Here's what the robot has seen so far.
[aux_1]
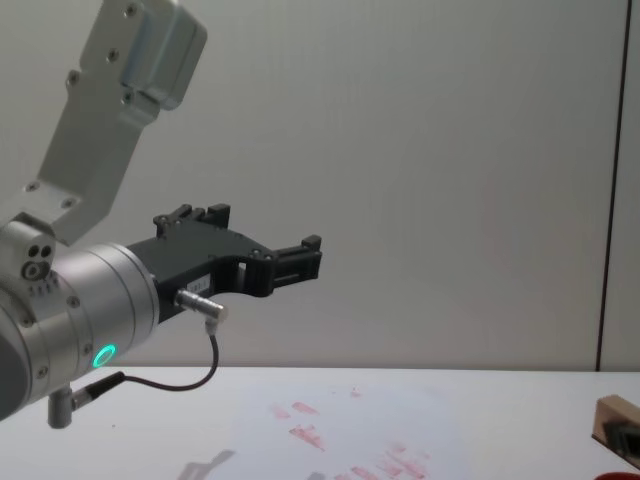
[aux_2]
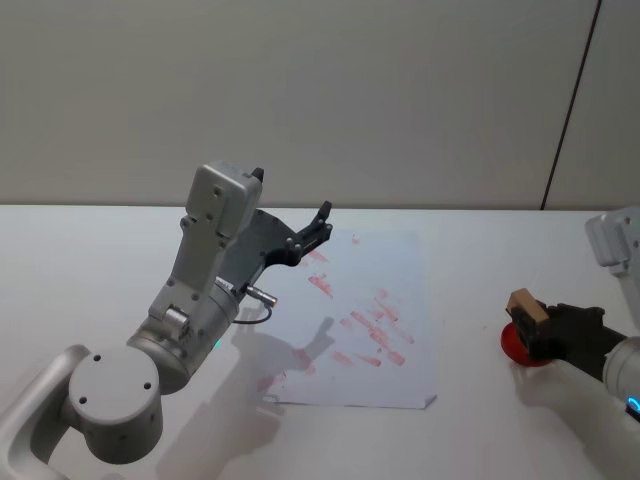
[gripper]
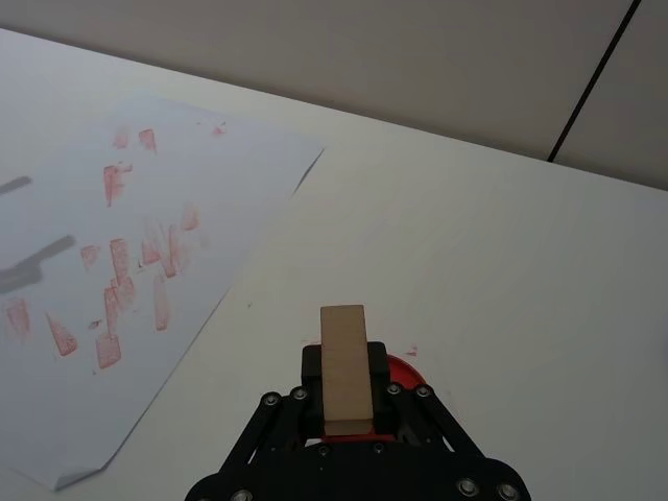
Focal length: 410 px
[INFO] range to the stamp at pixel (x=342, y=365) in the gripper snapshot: 6 inches
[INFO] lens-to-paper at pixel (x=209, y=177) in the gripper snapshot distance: 13 inches
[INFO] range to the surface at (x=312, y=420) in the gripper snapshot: 6 inches
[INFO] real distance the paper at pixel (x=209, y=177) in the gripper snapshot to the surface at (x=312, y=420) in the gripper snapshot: 10 inches
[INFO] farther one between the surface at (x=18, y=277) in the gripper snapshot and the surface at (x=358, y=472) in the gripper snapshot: the surface at (x=18, y=277) in the gripper snapshot
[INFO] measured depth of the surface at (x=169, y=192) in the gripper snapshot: 13 inches
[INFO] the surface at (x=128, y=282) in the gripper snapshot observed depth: 11 inches
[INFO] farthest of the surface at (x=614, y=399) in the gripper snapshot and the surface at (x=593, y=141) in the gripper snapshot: the surface at (x=593, y=141) in the gripper snapshot
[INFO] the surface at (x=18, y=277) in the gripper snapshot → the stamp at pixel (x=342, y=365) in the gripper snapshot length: 10 inches
